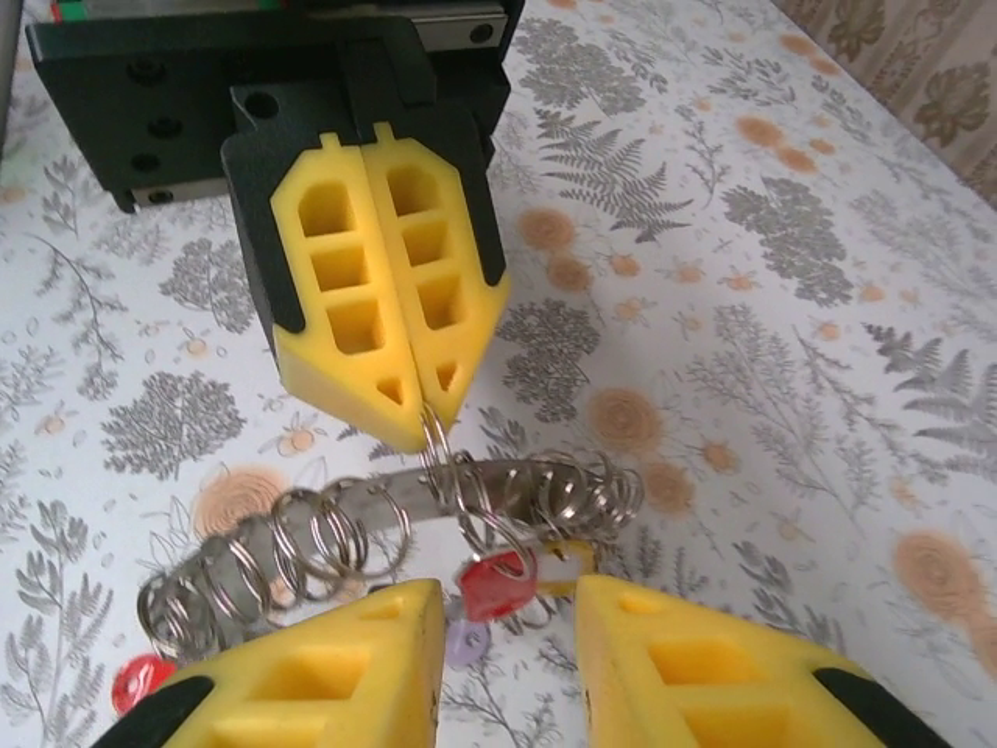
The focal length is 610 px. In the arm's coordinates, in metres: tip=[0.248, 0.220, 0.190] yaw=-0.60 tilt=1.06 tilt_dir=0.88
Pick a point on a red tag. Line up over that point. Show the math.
Red tag: pixel (147, 670)
Where the gripper would land: (436, 722)
Error right in the image ≈ -0.110 m
Error up in the image ≈ 0.016 m
Image right, in the arm's axes = (cos(yaw), sin(yaw)) = (cos(-0.60), sin(-0.60)) = (0.825, -0.565)
Image up, in the arm's axes = (-sin(yaw), cos(yaw)) = (0.565, 0.825)
Move = error right * image right + error up * image up = -0.110 * (0.825, -0.565) + 0.016 * (0.565, 0.825) = (-0.082, 0.075) m
New position = tip + move = (0.248, 0.220) + (-0.082, 0.075) = (0.166, 0.295) m
Distance to move = sqrt((-0.082)^2 + 0.075^2) = 0.111 m
Lined up already (within 0.02 m)? 0.111 >= 0.02, so no
